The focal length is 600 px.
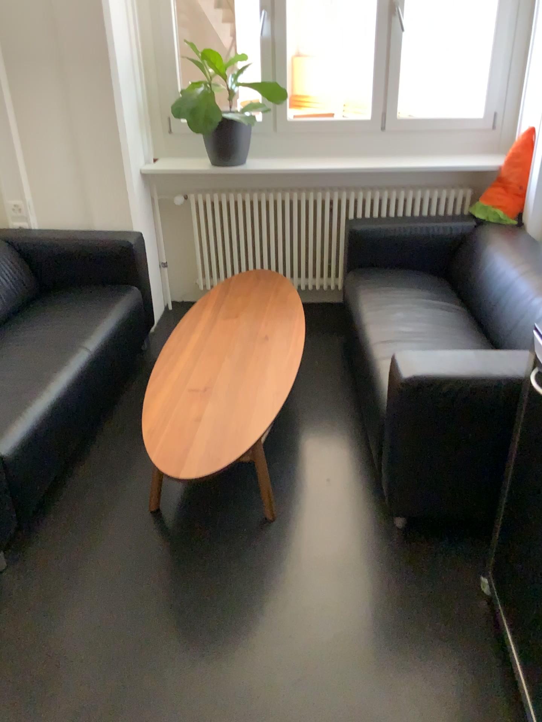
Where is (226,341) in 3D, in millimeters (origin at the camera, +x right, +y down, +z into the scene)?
(-186, -50, 2525)

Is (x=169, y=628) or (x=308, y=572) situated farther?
(x=308, y=572)

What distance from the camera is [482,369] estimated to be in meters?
1.77

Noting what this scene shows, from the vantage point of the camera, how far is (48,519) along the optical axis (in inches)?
85.1

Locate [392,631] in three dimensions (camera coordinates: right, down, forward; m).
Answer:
(0.35, 0.80, 1.72)

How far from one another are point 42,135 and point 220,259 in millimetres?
1181

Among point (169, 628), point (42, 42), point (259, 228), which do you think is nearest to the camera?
point (169, 628)

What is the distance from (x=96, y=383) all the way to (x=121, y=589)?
0.99m

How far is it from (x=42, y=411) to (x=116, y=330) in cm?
75

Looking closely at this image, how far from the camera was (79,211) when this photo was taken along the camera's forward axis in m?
3.26

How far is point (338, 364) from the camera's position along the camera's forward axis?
126 inches

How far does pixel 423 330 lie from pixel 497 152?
1.63 meters

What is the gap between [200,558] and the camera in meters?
1.99

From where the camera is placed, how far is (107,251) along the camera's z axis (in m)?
3.03

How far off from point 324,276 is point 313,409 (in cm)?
115

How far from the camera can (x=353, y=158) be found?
3449 mm

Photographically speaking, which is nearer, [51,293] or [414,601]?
[414,601]

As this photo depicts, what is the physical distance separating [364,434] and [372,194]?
1543 millimetres

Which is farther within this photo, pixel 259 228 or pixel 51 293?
pixel 259 228

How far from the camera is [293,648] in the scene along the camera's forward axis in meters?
1.68

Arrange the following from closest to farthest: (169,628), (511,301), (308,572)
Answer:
(169,628) < (308,572) < (511,301)

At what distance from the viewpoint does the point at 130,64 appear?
10.2 feet

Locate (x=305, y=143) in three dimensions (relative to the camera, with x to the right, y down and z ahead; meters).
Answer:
(0.20, -1.22, 3.47)
